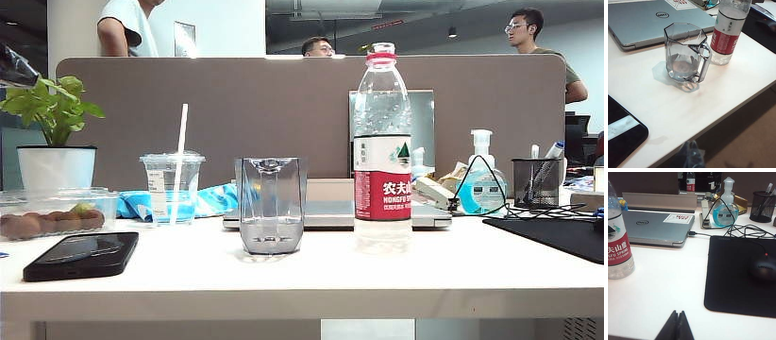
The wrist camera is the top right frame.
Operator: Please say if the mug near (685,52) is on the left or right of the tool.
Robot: left
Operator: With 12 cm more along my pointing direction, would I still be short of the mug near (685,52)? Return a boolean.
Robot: true
